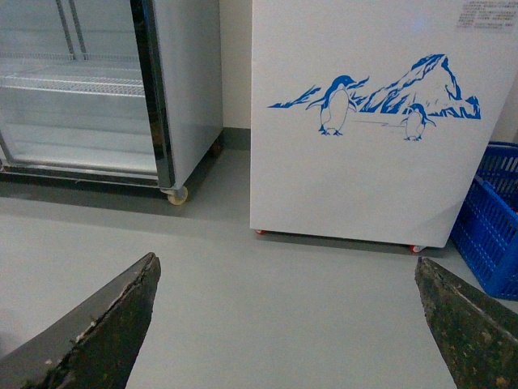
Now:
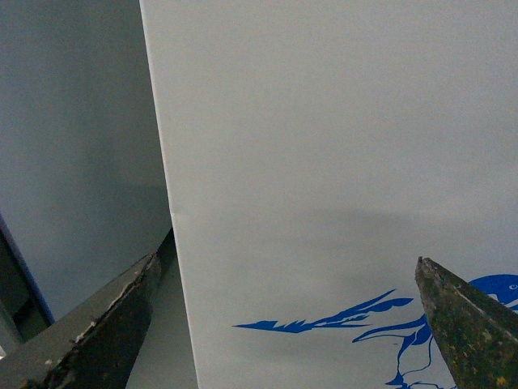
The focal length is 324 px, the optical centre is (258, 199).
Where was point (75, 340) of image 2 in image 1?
on the gripper
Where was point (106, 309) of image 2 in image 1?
on the gripper
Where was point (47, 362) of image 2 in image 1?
on the gripper
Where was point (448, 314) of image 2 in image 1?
on the gripper
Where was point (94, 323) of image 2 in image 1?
on the gripper
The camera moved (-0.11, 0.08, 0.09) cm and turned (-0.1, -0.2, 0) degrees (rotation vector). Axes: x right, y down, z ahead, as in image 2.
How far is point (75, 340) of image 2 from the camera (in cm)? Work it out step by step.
Same point in image 1: it moves with the camera, so can't triangulate
Depth by eye ≈ 6.4 cm
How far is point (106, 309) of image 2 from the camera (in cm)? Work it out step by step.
Same point in image 1: it moves with the camera, so can't triangulate
Depth by eye ≈ 7.2 cm
